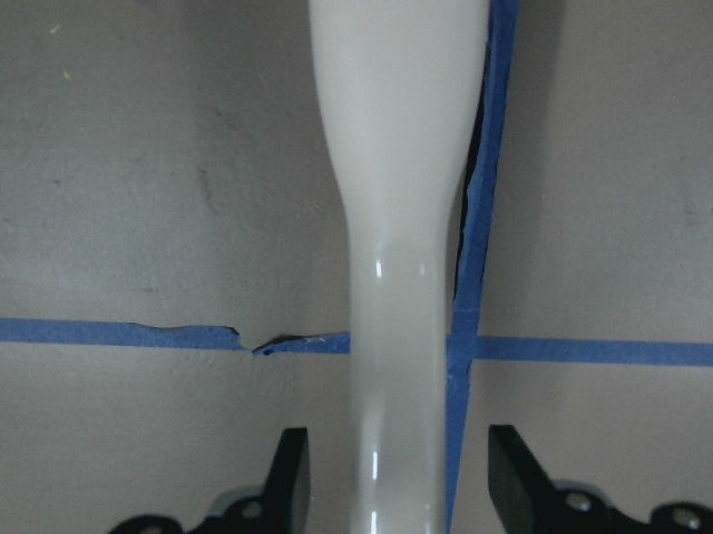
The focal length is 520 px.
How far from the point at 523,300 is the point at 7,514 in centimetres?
24.4

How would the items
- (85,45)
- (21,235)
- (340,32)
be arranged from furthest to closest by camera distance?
(21,235) → (85,45) → (340,32)

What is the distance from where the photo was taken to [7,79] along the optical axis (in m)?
0.163

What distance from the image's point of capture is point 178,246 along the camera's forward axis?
18.3 cm

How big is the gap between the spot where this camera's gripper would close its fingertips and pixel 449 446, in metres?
0.060

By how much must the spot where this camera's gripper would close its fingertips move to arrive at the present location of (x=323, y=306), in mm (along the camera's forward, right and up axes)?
(30, -25, 44)

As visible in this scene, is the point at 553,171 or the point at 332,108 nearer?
the point at 332,108

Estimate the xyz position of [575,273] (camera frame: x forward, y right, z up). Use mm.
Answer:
(184, 77, -1)

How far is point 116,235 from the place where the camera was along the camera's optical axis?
182 mm

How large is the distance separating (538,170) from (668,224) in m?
0.050

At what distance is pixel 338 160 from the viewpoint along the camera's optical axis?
0.122 meters

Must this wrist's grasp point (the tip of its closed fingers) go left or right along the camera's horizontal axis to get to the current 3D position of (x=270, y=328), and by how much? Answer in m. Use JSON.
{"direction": "left", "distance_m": 0.045}

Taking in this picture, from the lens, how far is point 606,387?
20.1cm

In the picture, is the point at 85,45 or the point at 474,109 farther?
the point at 85,45

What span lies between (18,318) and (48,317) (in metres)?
0.012

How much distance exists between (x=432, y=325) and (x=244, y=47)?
103mm

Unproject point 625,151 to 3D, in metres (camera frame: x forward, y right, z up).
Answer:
(0.168, 0.087, 0.038)

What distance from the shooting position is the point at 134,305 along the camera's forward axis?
7.54 inches

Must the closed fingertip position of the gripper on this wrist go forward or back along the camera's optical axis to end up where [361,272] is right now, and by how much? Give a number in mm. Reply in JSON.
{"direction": "back", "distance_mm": 34}

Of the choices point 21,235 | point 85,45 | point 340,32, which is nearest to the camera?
point 340,32

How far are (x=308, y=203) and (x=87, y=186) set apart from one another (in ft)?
0.246

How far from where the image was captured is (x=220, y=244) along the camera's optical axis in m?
0.182

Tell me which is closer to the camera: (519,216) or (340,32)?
(340,32)

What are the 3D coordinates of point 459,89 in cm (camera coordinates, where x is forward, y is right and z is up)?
(11.4, 2.2, 4.0)

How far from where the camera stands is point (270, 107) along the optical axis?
0.165 meters

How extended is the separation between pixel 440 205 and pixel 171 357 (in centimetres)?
13.0

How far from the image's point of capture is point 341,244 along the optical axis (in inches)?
7.15
